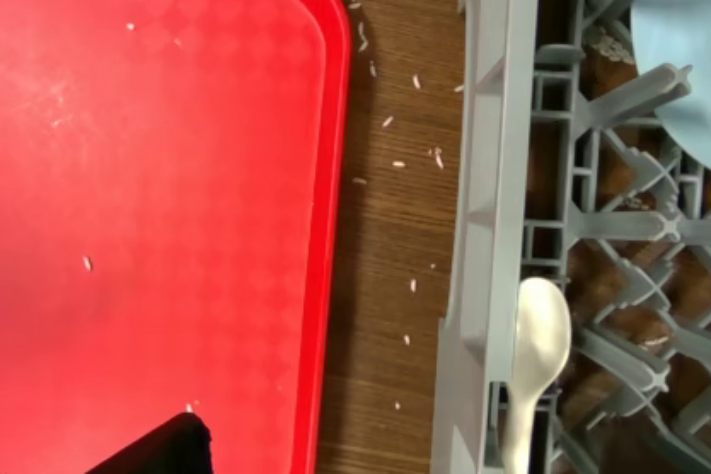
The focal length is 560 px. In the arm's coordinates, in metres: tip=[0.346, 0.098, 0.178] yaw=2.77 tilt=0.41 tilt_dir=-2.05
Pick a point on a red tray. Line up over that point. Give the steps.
Red tray: pixel (108, 70)
Going straight down, the gripper lands at: (388, 298)
Error right in the image ≈ -0.141 m
Error up in the image ≈ 0.114 m
Image right, in the arm's axes = (cos(yaw), sin(yaw)) = (cos(2.77), sin(2.77)) = (-0.932, 0.363)
Image up, in the arm's axes = (-sin(yaw), cos(yaw)) = (-0.363, -0.932)
Move = error right × image right + error up × image up = -0.141 × (-0.932, 0.363) + 0.114 × (-0.363, -0.932) = (0.090, -0.157) m
New position = tip + move = (0.346, 0.098) + (0.090, -0.157) = (0.436, -0.059) m
Distance to move = √(0.090² + (-0.157)²) = 0.181 m
Lined up to begin with (within 0.02 m)? 0.181 ≥ 0.02, so no
